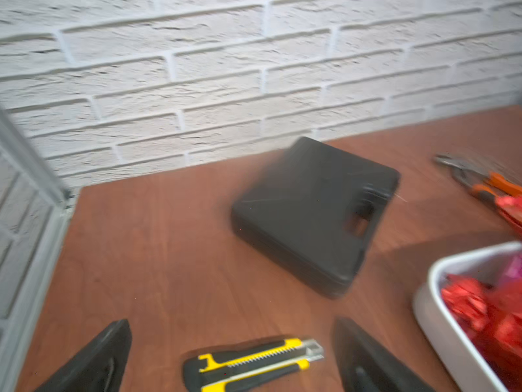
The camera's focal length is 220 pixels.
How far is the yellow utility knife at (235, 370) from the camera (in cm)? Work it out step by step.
Real span ≈ 16.4 cm
Edge pixels: (184, 380), (323, 354)
Apparent span = √((323 − 184)² + (380 − 354)²) = 141 px
Depth = focal length × real span ÷ apparent span = 220 × 16.4 ÷ 141 = 25.6 cm
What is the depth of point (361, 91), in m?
0.514
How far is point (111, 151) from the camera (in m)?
0.488
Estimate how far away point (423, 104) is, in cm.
56.1
